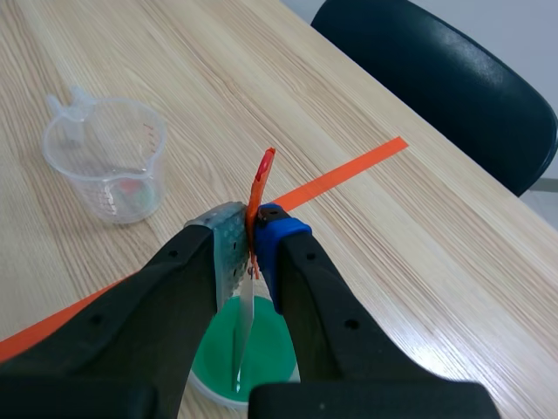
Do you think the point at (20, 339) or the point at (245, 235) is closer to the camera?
The point at (245, 235).
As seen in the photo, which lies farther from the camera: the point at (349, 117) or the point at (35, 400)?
I think the point at (349, 117).
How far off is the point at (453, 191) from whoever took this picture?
41.4 cm from the camera.
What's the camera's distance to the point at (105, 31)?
I'd estimate 48.8 cm.
